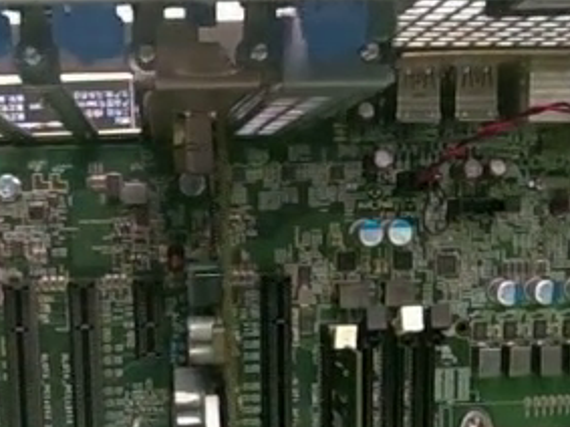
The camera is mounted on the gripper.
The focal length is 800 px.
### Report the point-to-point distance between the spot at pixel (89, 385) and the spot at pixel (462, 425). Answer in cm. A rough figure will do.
12 cm

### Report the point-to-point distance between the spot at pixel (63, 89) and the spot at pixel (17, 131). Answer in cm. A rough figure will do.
8 cm

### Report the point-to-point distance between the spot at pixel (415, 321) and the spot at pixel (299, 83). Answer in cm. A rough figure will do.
12 cm

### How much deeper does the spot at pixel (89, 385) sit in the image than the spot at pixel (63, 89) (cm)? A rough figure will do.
10 cm

